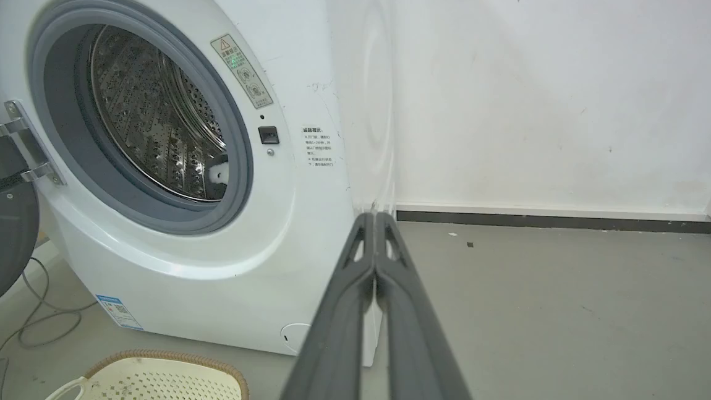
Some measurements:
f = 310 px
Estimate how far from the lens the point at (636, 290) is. 676 mm.
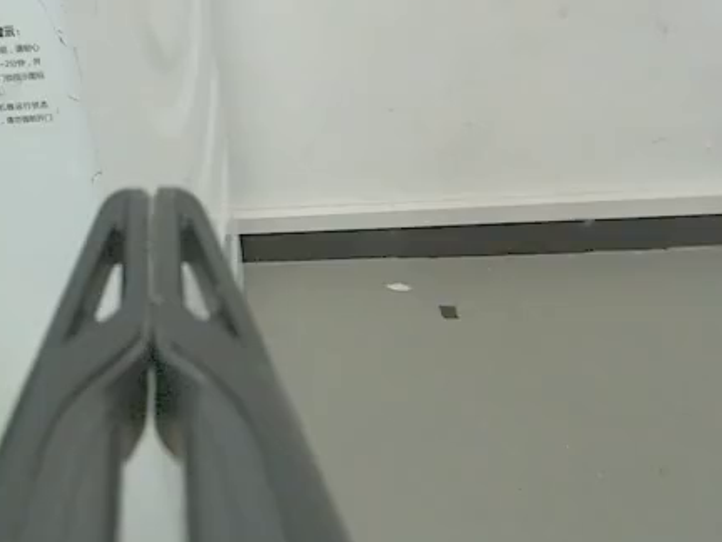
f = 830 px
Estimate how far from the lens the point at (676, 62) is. 913 mm.
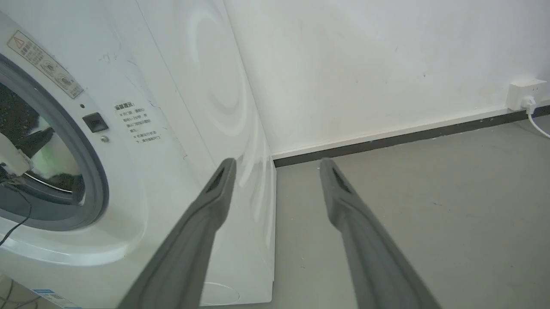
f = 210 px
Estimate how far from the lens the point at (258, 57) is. 673 mm.
